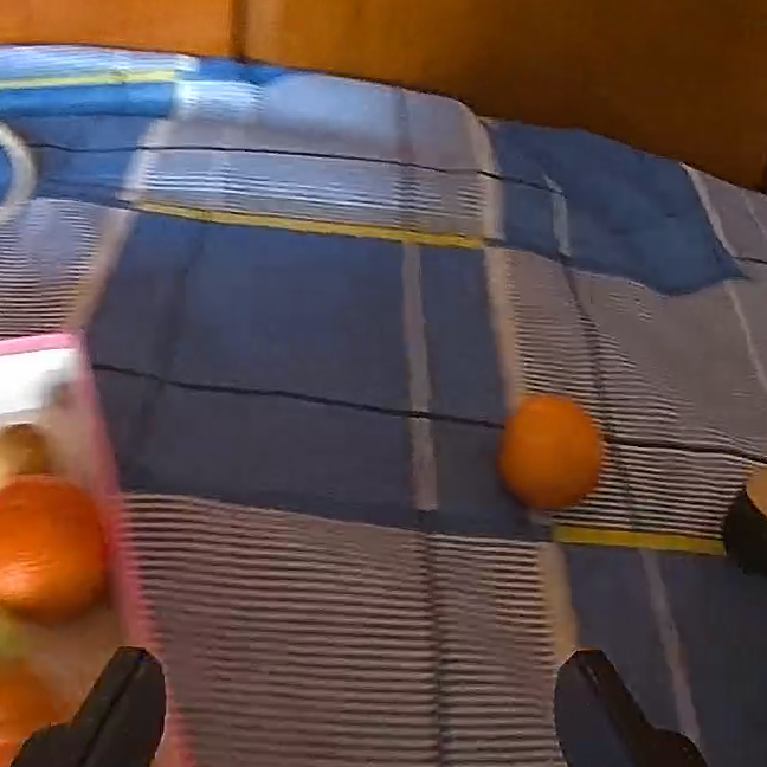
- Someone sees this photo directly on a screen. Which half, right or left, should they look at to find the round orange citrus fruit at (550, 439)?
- right
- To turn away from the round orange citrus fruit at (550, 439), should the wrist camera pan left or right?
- left
